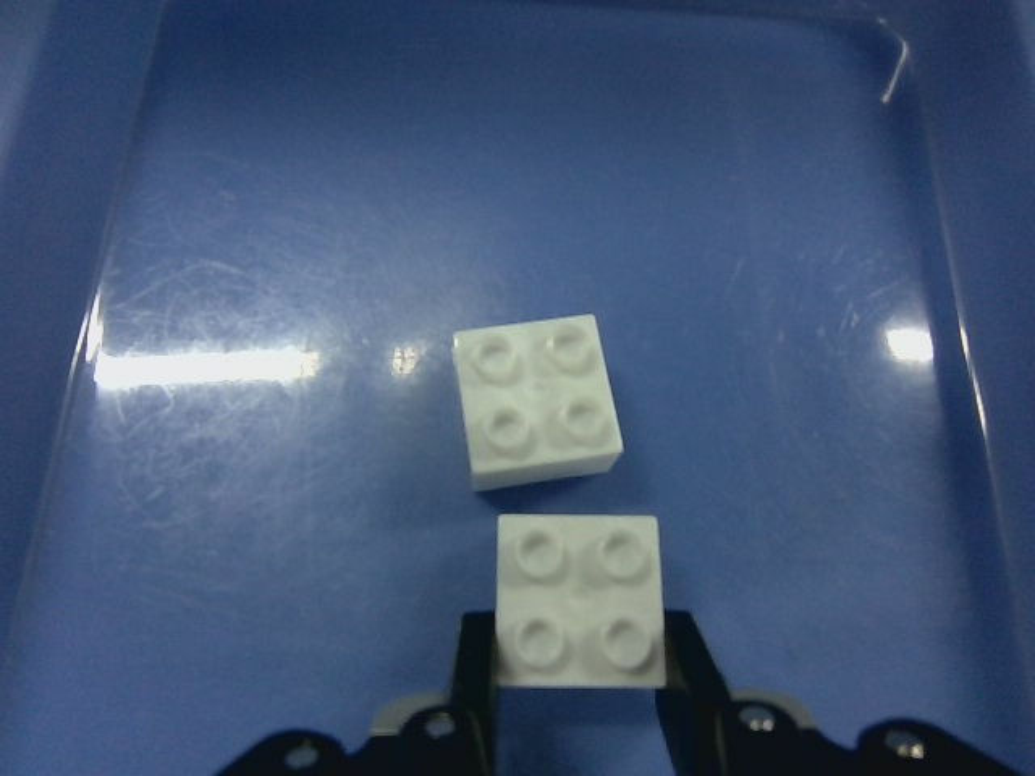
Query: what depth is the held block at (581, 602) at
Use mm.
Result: It's about 143 millimetres away.
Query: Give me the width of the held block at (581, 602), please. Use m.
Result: It's about 0.031 metres across.
